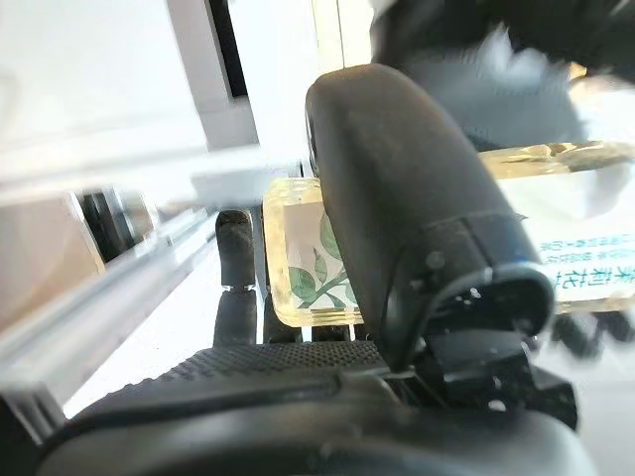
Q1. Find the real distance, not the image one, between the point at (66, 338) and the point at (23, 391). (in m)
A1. 0.051 m.

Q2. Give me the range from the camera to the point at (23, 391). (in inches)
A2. 7.9 in.

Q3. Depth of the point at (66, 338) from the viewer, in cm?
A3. 24.7 cm.

